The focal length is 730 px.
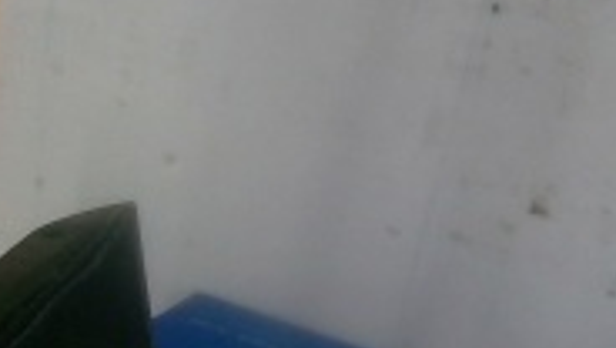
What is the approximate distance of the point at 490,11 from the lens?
260mm

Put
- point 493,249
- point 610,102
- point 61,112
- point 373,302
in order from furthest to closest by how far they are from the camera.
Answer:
point 61,112 > point 373,302 > point 493,249 > point 610,102

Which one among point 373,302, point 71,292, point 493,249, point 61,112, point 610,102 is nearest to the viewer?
point 71,292

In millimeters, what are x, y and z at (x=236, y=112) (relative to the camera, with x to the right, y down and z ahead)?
(-28, -25, 303)

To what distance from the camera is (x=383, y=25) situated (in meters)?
0.275

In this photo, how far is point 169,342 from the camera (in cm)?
27.9

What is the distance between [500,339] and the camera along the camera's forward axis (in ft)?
0.918

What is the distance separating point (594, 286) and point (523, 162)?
0.178ft

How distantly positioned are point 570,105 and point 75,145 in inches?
8.30

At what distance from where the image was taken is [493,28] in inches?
10.27

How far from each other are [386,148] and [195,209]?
8.9 cm

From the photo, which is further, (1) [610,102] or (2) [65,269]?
(1) [610,102]

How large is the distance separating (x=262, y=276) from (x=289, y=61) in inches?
3.57

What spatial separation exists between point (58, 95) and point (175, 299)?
10.2cm

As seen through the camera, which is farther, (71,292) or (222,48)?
(222,48)

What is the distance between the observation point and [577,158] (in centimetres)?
25.8

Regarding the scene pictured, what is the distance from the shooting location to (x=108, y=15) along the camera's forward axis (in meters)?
0.315

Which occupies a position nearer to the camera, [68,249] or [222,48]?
[68,249]

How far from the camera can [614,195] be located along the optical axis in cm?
25.6

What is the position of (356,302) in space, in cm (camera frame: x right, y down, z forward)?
(2.1, 5.4, 29.9)

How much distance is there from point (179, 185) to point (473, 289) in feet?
0.432

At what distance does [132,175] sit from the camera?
32.6 cm

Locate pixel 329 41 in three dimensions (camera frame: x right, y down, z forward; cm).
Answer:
(0.9, -5.0, 28.3)
